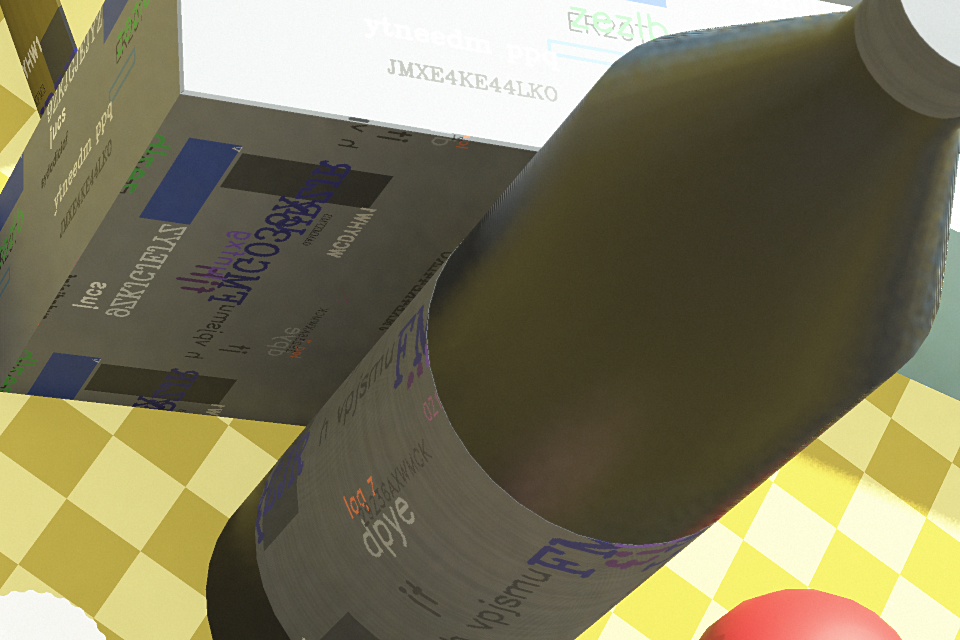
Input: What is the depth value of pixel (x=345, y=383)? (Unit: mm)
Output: 679 mm
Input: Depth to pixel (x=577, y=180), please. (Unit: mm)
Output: 556 mm
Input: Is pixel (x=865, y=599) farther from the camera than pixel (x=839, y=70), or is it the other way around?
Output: pixel (x=865, y=599)
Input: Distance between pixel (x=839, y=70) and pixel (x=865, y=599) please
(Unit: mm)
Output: 343 mm
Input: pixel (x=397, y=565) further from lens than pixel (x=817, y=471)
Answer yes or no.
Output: no
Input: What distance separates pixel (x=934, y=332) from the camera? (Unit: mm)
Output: 858 mm
